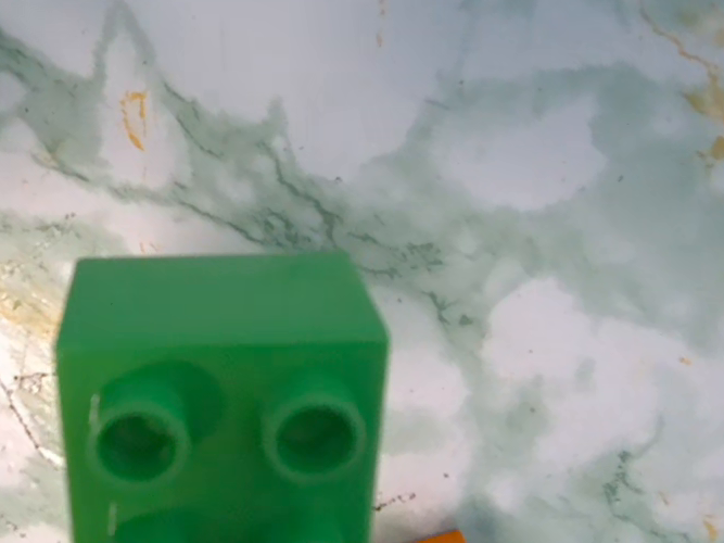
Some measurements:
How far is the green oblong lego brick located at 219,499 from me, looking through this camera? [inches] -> It's about 2.9 in away.
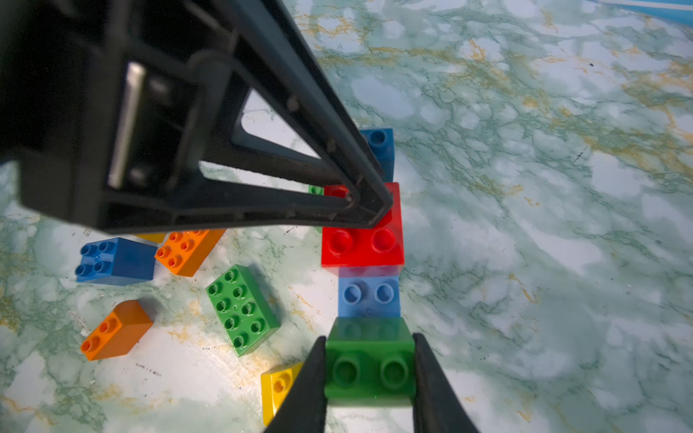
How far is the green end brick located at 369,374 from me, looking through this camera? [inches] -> It's about 3.2 in away.
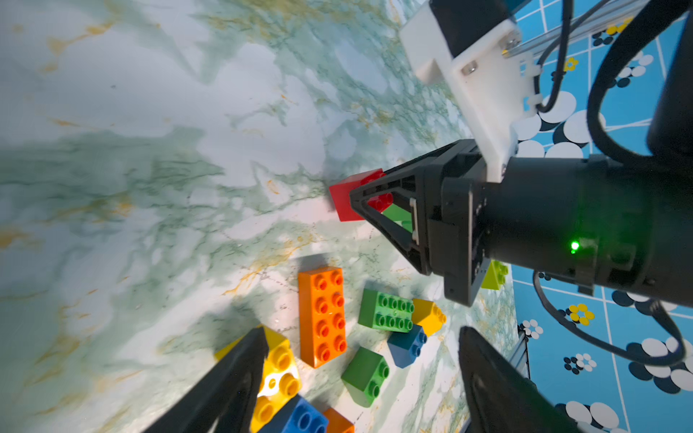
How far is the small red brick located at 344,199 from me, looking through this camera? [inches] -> It's about 8.2 in away.
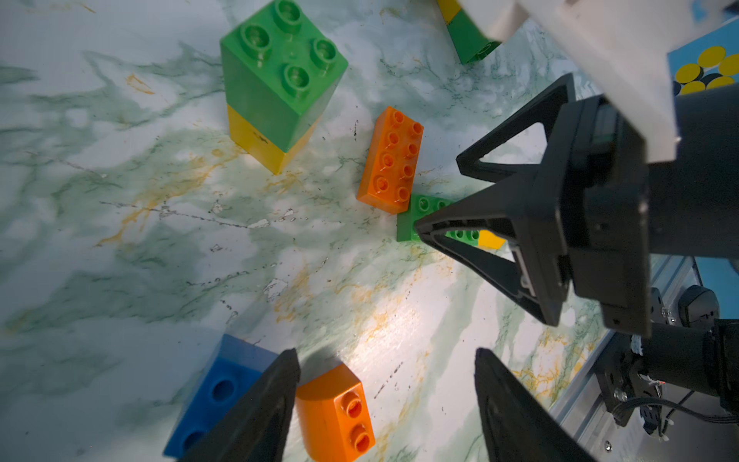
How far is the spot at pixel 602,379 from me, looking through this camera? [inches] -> It's about 11.3 in away.
